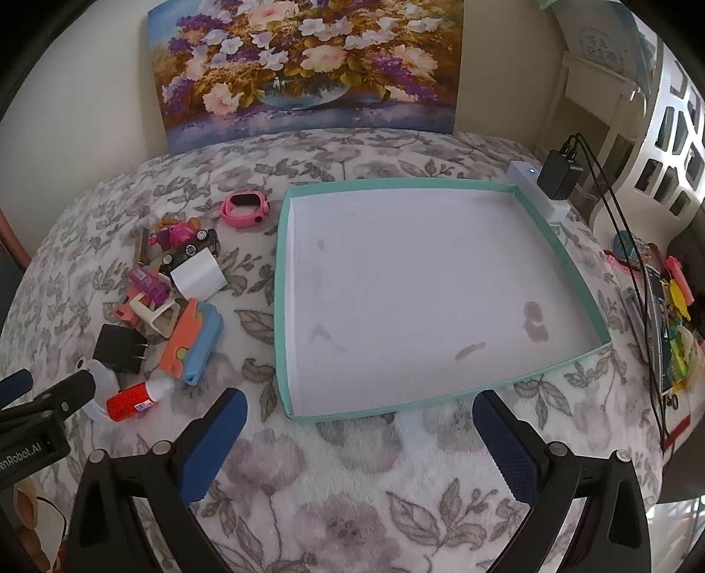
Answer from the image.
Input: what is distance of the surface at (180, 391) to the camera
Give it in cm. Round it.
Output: It's 18 cm away.
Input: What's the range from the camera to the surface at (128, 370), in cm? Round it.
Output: 18 cm, roughly.
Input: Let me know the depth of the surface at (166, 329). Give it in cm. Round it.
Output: The surface at (166, 329) sits about 21 cm away.
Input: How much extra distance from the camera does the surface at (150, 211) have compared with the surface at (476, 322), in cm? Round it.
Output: The surface at (150, 211) sits 10 cm further back.
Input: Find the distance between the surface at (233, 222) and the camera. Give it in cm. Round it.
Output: Roughly 27 cm.
